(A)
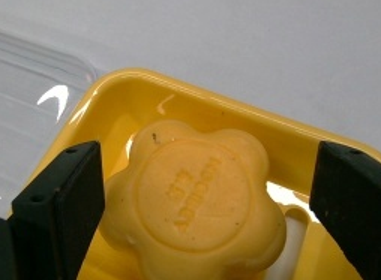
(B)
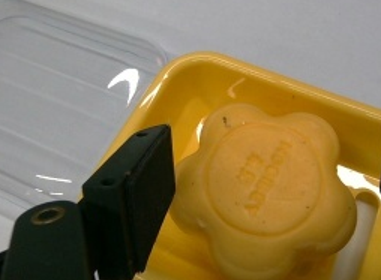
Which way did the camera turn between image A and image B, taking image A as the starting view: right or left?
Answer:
Left.
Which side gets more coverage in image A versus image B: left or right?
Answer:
Right.
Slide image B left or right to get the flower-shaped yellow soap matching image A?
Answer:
Left.
